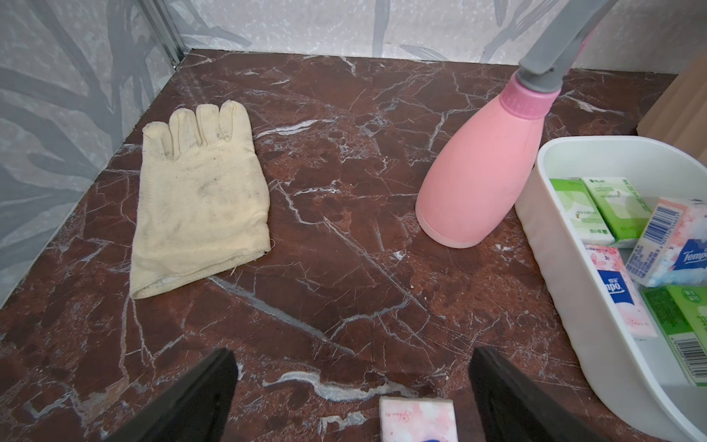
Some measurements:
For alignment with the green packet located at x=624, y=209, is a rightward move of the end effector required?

yes

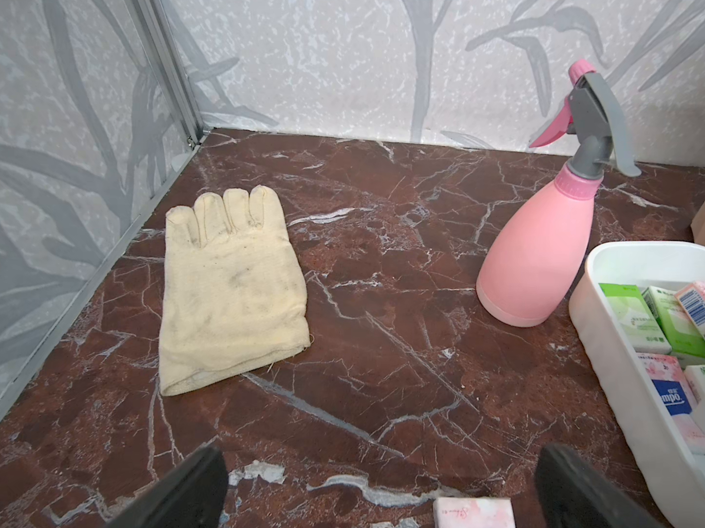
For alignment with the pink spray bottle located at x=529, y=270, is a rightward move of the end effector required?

yes

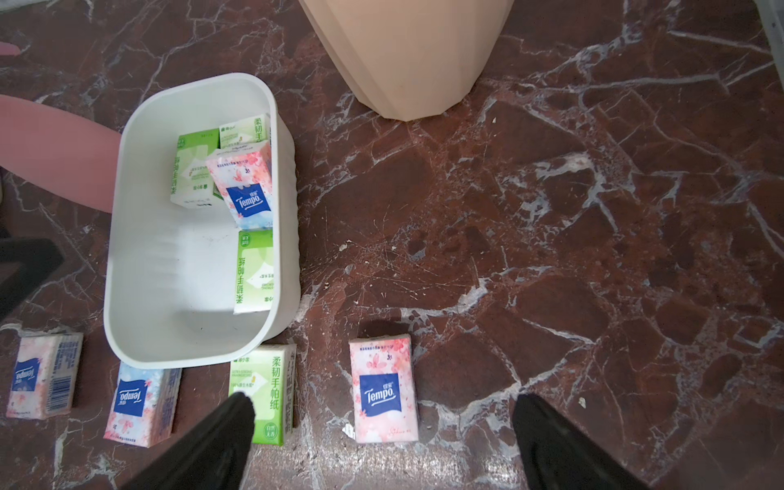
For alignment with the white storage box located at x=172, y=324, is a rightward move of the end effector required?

no

